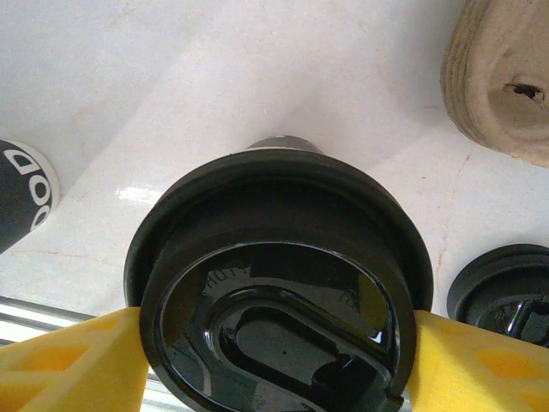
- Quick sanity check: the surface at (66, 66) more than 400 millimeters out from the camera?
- Nope.
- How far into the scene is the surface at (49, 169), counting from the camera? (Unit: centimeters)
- Roughly 23.0 centimeters.
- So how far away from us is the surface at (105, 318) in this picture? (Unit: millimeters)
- Roughly 83 millimeters.
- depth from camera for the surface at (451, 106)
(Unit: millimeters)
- Roughly 156 millimeters.
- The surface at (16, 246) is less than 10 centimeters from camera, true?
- Nope.
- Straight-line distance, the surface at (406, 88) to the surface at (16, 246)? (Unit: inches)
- Roughly 12.0 inches.
